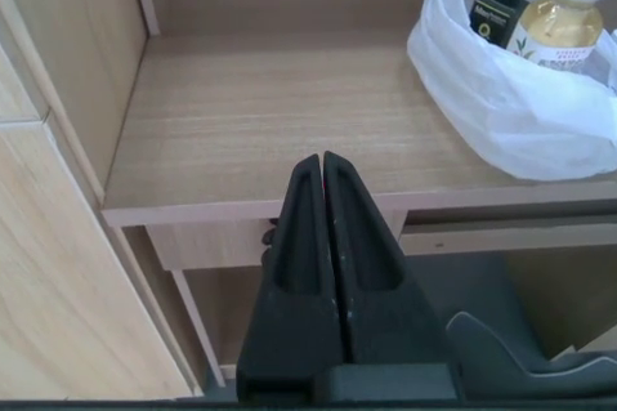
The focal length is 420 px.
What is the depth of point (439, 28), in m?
0.457
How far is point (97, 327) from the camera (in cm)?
62.0
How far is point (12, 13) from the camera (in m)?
0.286
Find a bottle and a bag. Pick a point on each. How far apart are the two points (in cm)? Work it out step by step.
Bottle: pixel (558, 30), depth ≈ 39.2 cm
Bag: pixel (544, 120), depth ≈ 38.5 cm
Offset in the image plane ≈ 8.8 cm
Depth offset = 39.2 - 38.5 = 0.7 cm
Total distance = sqrt(offset in the image plane^2 + depth offset^2) = sqrt(8.8^2 + 0.7^2) = 8.8 cm
